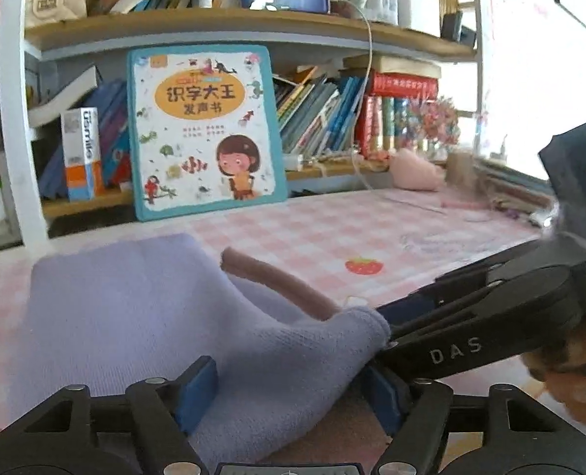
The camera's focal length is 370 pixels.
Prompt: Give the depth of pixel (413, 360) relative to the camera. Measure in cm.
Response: ~13.1 cm

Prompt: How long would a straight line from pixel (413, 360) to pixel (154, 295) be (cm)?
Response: ~15.0 cm

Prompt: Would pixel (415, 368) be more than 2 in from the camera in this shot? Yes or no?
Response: yes

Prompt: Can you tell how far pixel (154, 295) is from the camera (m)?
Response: ~0.207 m

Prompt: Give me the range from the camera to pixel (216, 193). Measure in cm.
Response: ~55.6 cm

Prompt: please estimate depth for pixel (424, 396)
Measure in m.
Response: ~0.086 m

